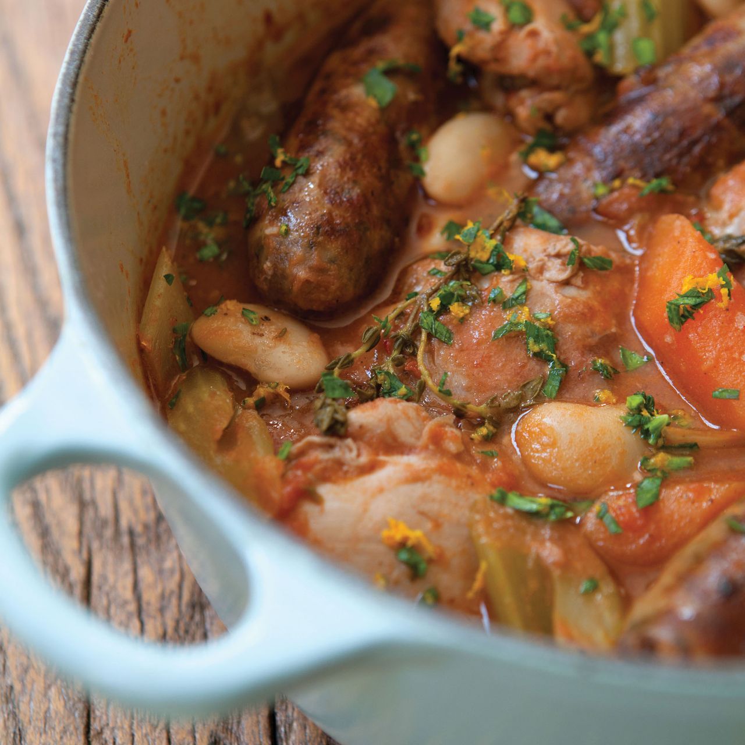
What's the z-distance of the white bean near 261,343 from the camera? No need to be exact.

About 10 inches.

What's the depth to the thyme sprig? No need to be exact.

About 10 inches.

Guess how far the chopped celery piece near 163,324 is from the lens. No need to be exact.

About 10 inches.

The chopped celery piece near 163,324 to the chicken piece near 393,489, how far? No need to be exact.

About 2 inches.

How far is the thyme sprig near 417,348 from the white bean near 261,343? No need to be exact.

About 1 inch.

How far does the camera sit from the chicken piece near 393,489? No need to be exact.

About 9 inches.

